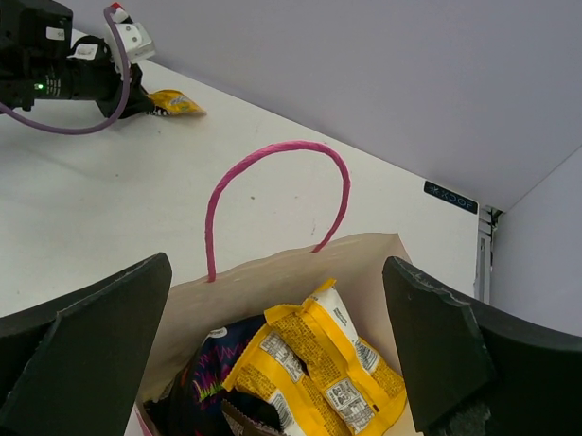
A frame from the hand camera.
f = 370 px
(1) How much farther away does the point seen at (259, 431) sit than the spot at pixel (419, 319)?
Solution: 13.1 centimeters
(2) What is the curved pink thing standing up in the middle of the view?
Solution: It is the handle of a paper bag.
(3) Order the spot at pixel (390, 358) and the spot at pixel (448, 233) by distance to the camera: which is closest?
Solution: the spot at pixel (390, 358)
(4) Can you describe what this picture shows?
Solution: Two dark gripper fingers reach over an open paper bag with a pink handle holding yellow and dark packets, on a white table where another gripper holds a yellow packet in the background.
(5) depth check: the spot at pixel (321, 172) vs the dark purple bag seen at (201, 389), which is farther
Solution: the spot at pixel (321, 172)
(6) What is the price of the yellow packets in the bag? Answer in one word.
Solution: Unknown
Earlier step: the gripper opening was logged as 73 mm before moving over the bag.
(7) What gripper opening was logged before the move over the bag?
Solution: The logged gripper opening was 73 mm.
